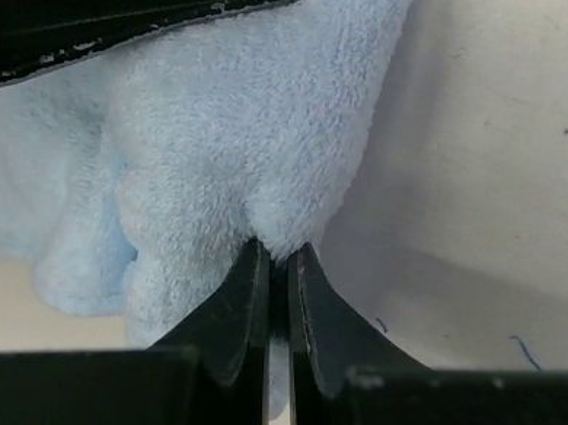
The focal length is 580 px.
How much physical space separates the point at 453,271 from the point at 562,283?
2.8 centimetres

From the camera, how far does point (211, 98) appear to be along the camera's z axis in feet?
0.429

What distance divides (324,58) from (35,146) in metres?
0.107

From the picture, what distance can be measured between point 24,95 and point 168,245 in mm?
84

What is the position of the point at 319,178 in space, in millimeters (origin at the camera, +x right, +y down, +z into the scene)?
(8, -8, 133)

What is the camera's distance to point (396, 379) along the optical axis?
34mm

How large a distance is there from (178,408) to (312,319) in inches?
2.38

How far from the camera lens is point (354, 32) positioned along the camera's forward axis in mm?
128

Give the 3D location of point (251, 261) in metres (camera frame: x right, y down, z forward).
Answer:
(-0.007, 0.011, 0.125)

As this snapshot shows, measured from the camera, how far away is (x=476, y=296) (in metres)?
0.159

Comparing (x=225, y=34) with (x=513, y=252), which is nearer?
(x=225, y=34)

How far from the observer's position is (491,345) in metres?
0.162

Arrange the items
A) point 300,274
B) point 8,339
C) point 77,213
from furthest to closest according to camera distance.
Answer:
point 8,339, point 77,213, point 300,274

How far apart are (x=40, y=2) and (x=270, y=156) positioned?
0.187 ft

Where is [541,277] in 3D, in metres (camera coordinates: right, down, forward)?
(0.067, 0.017, 0.150)

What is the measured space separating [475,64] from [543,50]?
1.6cm

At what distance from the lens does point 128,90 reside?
13.7 centimetres

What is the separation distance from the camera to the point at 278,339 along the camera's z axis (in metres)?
0.129

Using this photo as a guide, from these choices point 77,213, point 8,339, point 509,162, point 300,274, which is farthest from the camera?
point 8,339

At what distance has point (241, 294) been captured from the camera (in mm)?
105

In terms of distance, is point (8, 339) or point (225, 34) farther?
point (8, 339)

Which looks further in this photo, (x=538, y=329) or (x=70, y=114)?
(x=70, y=114)

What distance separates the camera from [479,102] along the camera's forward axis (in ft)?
0.472
